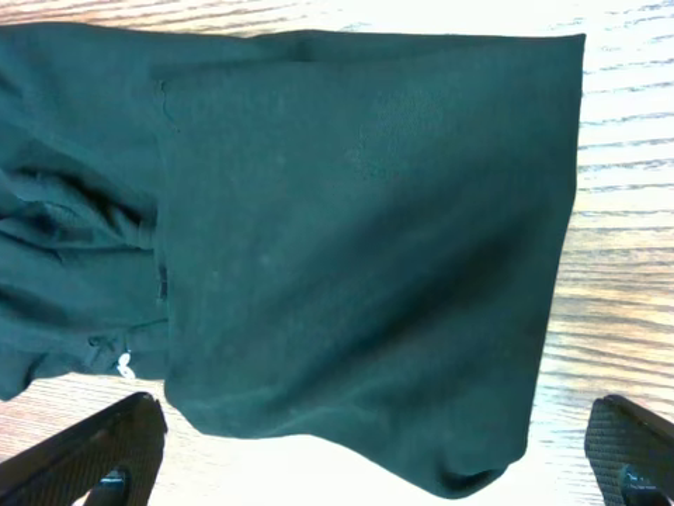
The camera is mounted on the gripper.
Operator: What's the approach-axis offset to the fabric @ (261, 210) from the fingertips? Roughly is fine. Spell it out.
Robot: One hundred thirty-nine millimetres
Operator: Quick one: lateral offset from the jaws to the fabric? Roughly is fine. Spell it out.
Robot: Left fifty-six millimetres
